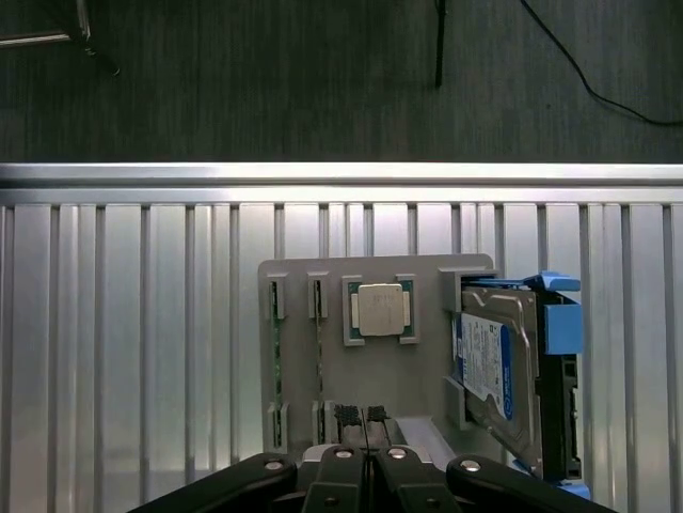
From where the picture was taken, the gray holder at pixel (x=385, y=375) is about 0.366 m away.
Between the spot at pixel (x=184, y=259) and the gray holder at pixel (x=385, y=375), the distance is 0.205 m.
The distance between the camera and the spot at pixel (x=200, y=206) comes out to 0.375 m.
